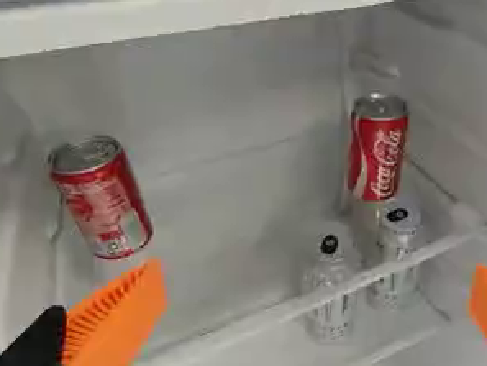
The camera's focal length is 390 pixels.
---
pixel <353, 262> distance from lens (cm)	38.1
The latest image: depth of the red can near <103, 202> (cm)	35.1
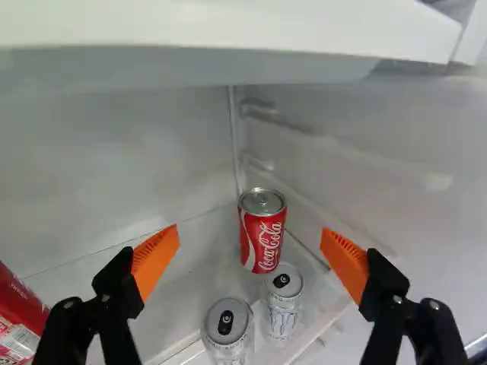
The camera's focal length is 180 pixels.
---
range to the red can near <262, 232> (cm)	19.7
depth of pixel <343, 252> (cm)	14.0
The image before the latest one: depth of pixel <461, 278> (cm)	41.0
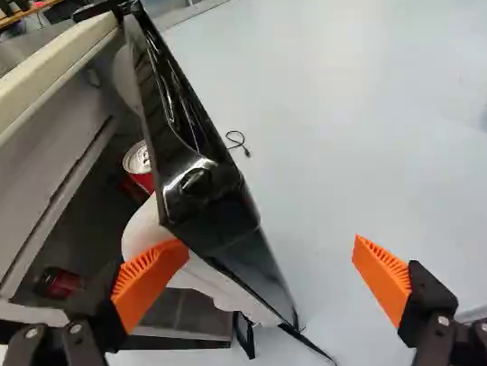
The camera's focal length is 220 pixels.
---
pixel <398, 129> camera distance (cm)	108.8
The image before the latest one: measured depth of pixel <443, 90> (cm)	11.0
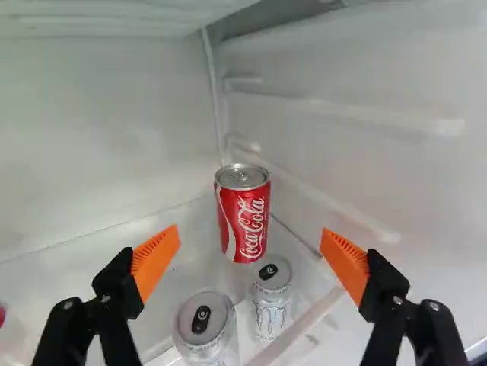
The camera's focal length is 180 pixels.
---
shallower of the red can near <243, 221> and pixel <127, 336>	pixel <127, 336>
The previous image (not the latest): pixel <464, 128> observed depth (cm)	97.5
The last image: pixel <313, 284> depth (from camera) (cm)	21.5
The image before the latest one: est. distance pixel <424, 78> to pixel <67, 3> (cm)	341.3
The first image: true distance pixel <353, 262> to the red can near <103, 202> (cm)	23.4
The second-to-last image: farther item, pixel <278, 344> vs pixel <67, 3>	pixel <67, 3>
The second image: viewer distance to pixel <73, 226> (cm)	24.7
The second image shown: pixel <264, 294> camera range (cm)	24.7
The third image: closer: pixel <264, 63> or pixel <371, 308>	pixel <371, 308>
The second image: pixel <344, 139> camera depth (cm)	17.5
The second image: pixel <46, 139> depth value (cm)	20.6
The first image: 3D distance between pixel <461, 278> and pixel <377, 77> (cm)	26.1
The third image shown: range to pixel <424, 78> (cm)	129.7
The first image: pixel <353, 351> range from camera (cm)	46.5
